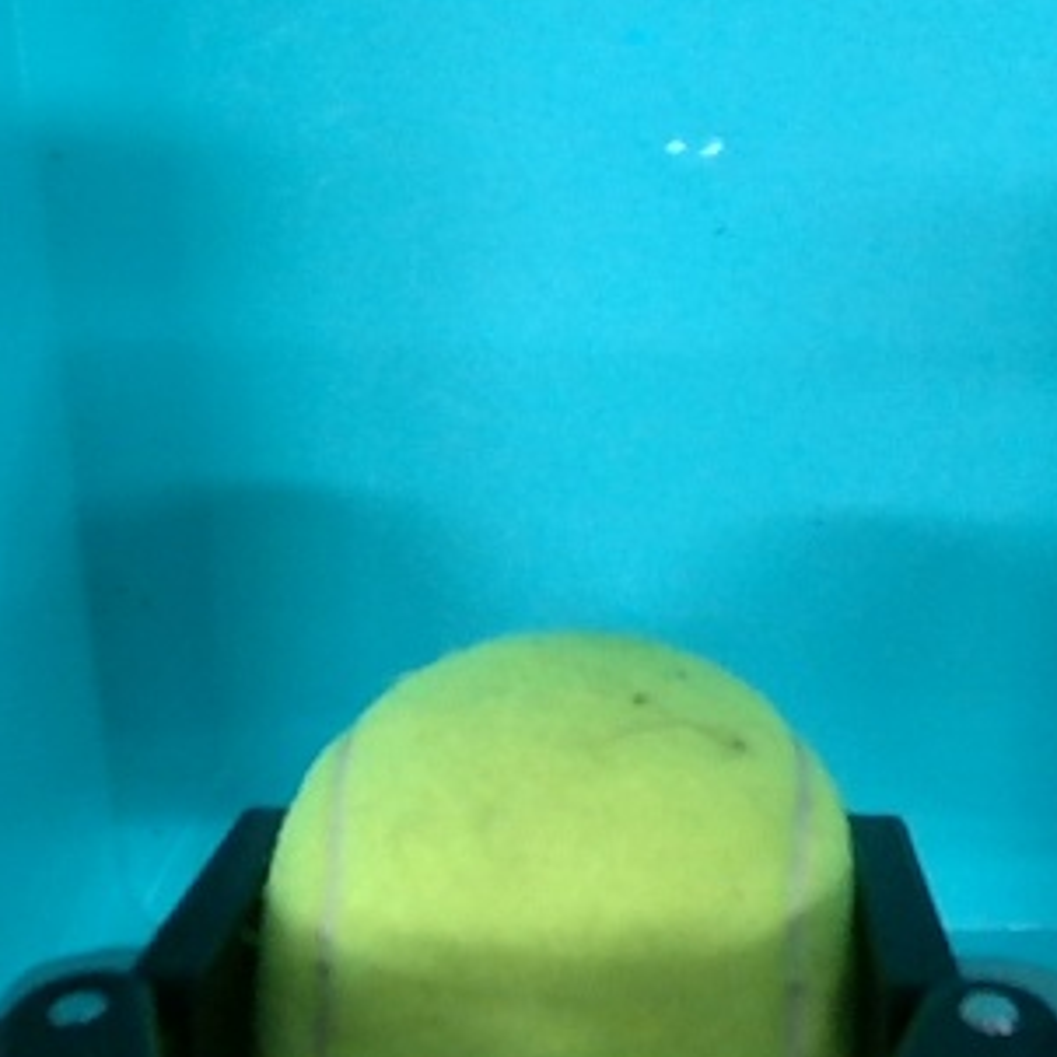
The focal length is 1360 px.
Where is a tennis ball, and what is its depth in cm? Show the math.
Location: (558, 943)
Opposite edges: (264, 927), (848, 927)
Span in the image = 848 - 264 = 584 px
Physical span ≈ 5.9 cm
Distance from the camera = focal length * physical span / span in the image = 1360 * 5.9 / 584 = 13.7 cm
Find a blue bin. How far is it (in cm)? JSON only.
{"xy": [967, 138], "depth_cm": 23.6}
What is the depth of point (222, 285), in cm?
23.7
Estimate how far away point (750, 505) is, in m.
0.253
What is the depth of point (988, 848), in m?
0.274
